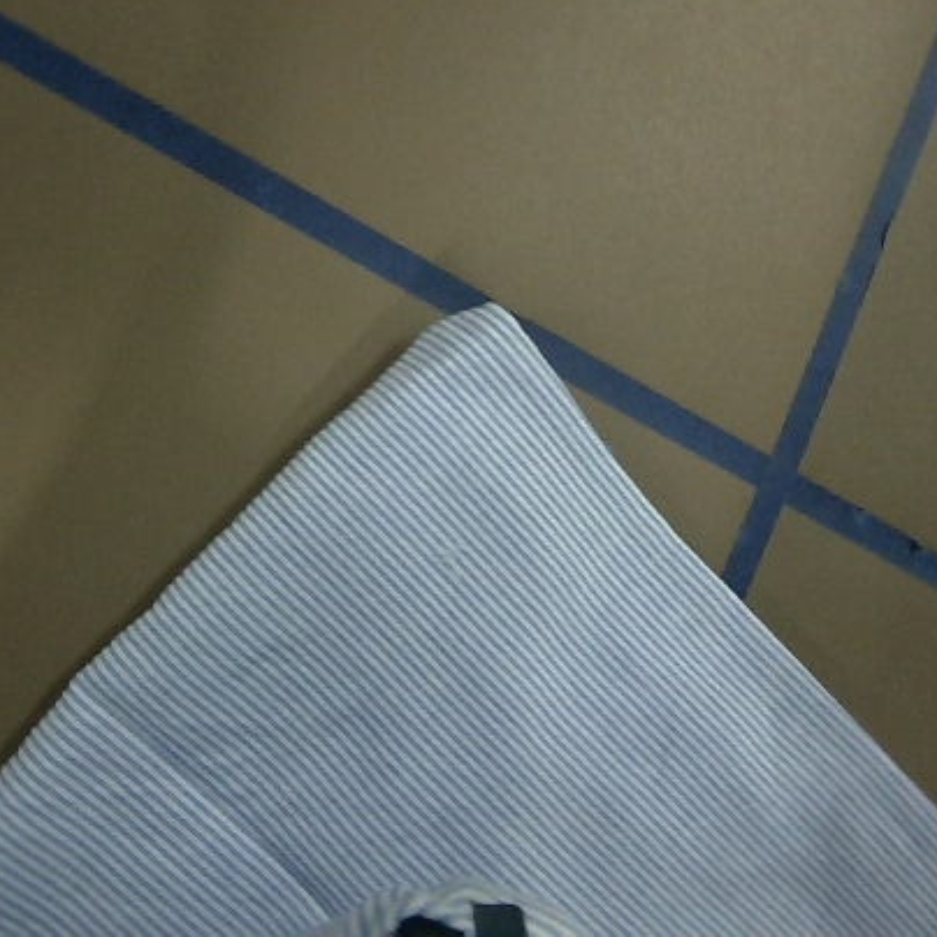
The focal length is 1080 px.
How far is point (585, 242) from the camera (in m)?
0.29
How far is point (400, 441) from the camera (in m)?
0.27
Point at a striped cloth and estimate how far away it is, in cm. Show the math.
Pixel: (448, 659)
Opposite edges: (460, 314), (460, 877)
Apparent span = 877 − 314 = 563 px
Actual span ≈ 13.9 cm
Distance from the camera = focal length × actual span / apparent span = 1080 × 13.9 / 563 = 26.7 cm
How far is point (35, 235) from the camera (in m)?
0.25
